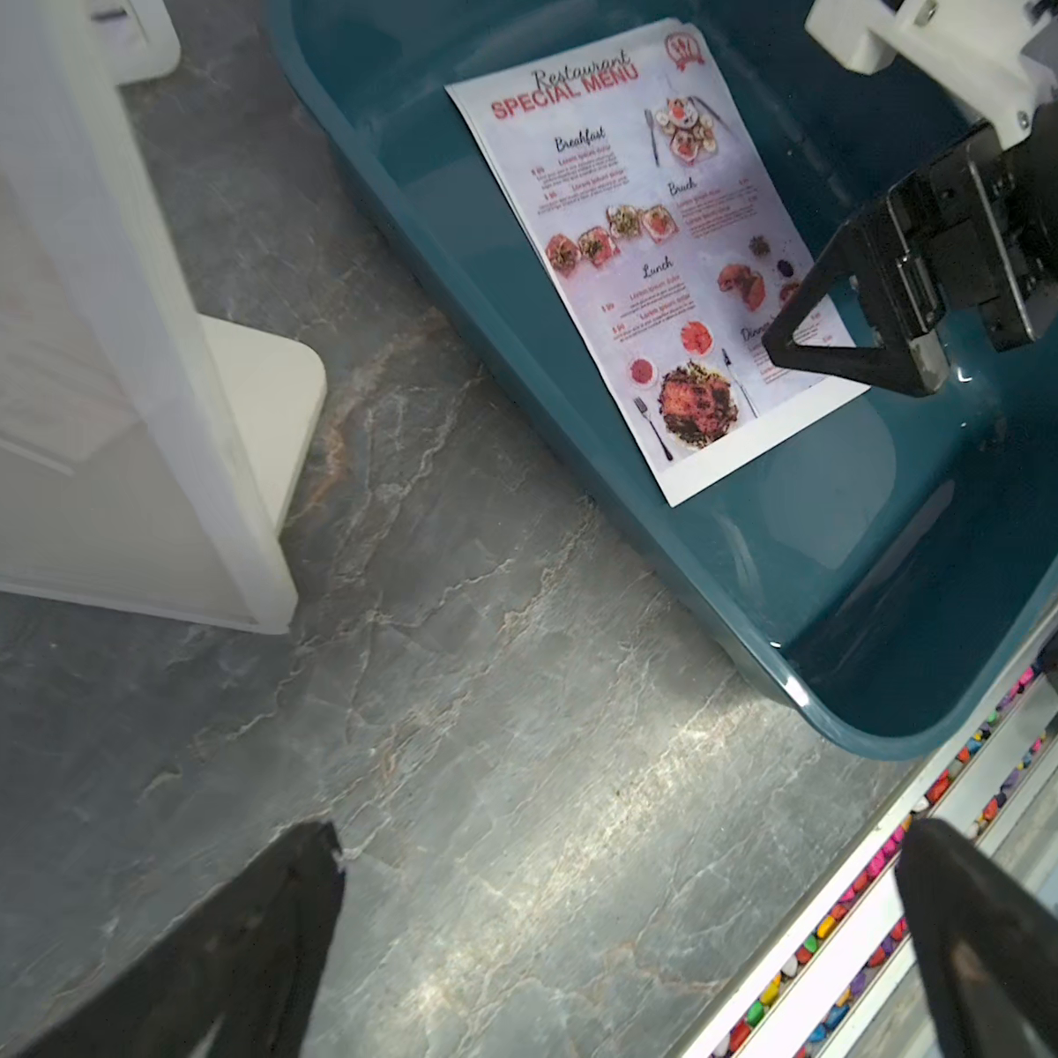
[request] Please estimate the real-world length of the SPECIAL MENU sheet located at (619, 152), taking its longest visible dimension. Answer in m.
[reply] ~0.212 m
